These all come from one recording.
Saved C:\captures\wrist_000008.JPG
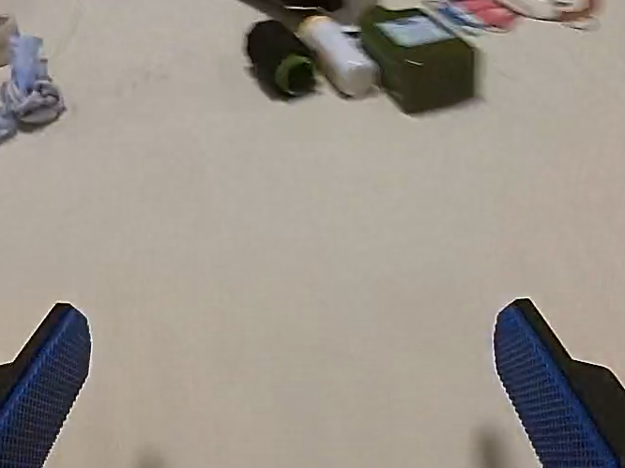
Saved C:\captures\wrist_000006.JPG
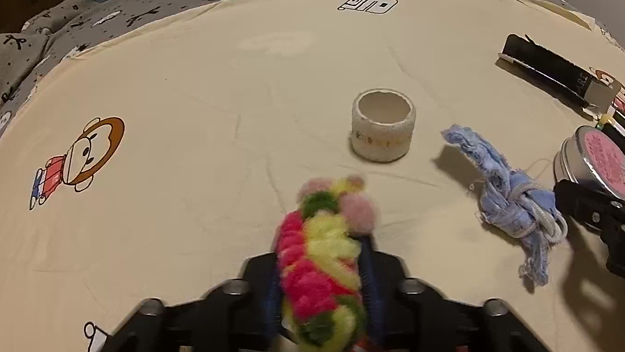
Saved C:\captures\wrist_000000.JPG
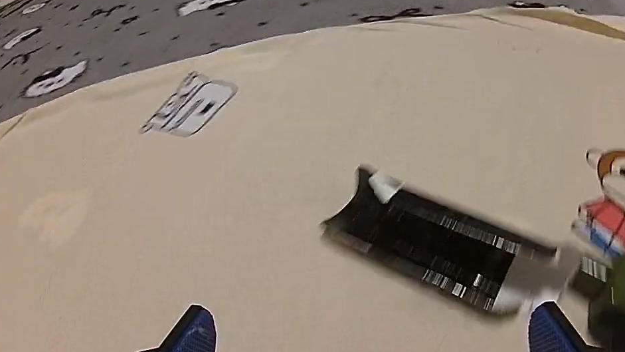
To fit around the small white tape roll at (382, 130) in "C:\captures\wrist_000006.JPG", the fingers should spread 32 millimeters.
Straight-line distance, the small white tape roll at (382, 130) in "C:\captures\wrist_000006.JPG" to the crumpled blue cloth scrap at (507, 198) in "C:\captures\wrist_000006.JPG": 69 millimeters.
